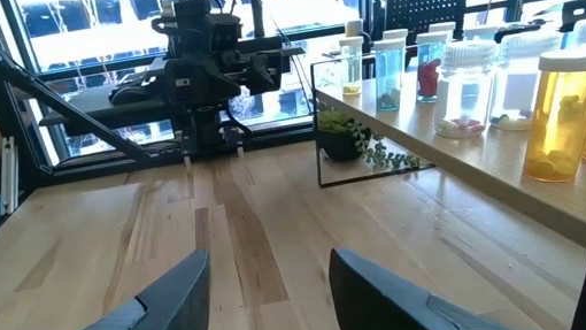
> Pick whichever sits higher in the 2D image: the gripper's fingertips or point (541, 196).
Point (541, 196).
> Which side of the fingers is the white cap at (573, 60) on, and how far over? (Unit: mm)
Right by 138 mm.
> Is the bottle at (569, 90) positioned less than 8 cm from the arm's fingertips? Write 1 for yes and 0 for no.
0
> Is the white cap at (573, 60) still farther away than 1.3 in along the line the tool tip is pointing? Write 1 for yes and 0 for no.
1
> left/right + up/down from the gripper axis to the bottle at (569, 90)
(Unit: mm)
Right by 142 mm, up by 43 mm.
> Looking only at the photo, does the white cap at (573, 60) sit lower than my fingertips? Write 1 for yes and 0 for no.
0.
